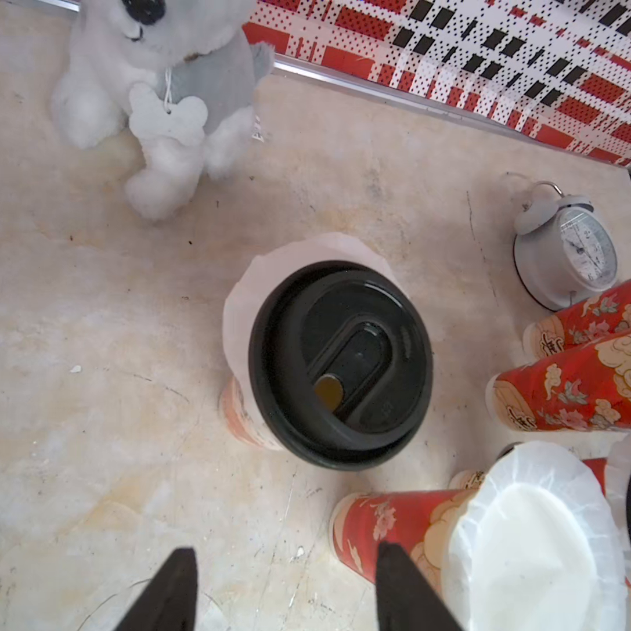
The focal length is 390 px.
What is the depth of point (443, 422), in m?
0.399
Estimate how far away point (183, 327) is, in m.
0.333
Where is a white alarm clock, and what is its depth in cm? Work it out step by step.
Position in the image: (567, 264)
Edge pixels: (514, 261), (602, 223)
Span in the image = sqrt((602 - 514)^2 + (261 - 223)^2) = 96 px
Actual span ≈ 11.4 cm
Distance = focal length * actual span / span in the image = 390 * 11.4 / 96 = 46.3 cm
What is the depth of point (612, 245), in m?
0.483
